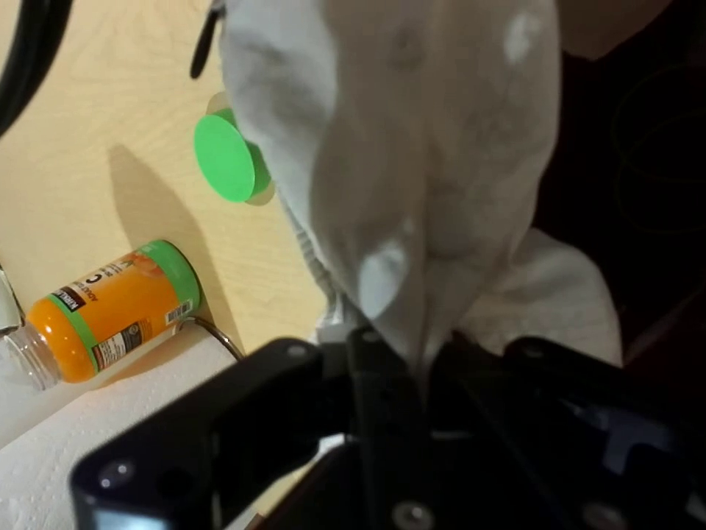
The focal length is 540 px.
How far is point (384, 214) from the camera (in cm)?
12.7
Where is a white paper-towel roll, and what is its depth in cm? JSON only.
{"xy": [10, 494], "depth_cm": 44.5}
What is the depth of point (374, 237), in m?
0.13
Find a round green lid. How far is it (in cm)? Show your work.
Location: (229, 157)
Edge pixels: (202, 118), (253, 195)
Size in the image = sqrt((253 - 202)^2 + (195 - 118)^2) = 92 px
Physical size: about 6.9 cm
Distance = focal length * physical size / size in the image = 540 * 6.9 / 92 = 40.5 cm
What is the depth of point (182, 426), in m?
0.10
